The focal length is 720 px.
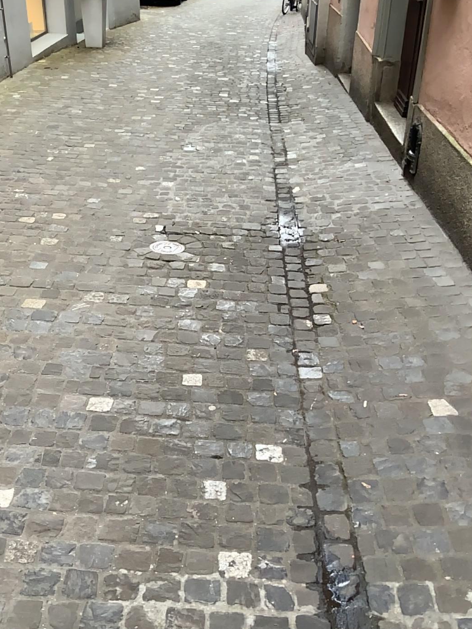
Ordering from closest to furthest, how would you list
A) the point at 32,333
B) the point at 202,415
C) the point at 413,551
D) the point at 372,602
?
the point at 372,602 → the point at 413,551 → the point at 202,415 → the point at 32,333

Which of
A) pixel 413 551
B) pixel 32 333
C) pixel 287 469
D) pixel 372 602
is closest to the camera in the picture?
pixel 372 602

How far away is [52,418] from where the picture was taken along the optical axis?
2.50 metres

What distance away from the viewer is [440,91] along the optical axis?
4114 millimetres

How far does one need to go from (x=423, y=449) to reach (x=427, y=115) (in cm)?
260

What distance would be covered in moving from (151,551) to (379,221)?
2.76m

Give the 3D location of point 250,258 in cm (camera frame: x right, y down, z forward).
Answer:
(7, -29, 380)

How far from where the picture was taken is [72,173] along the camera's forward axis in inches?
191

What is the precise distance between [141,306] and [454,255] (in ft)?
5.43

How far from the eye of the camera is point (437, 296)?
3.37 metres

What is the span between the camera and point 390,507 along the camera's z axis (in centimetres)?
220

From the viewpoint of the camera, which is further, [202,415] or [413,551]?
[202,415]

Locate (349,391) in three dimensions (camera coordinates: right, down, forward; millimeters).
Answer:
(424, 290, 2731)

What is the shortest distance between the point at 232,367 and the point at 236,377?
0.24ft

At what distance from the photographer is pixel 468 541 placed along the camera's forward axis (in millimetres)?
2065

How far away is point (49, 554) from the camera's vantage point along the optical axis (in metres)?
1.96

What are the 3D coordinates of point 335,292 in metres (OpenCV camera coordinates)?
(0.47, -0.10, 3.46)

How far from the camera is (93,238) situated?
3.92m

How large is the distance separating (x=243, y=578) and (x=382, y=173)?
3620mm

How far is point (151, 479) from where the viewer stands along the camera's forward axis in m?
2.27

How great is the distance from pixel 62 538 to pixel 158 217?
99.2 inches

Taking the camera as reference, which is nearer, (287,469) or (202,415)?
(287,469)
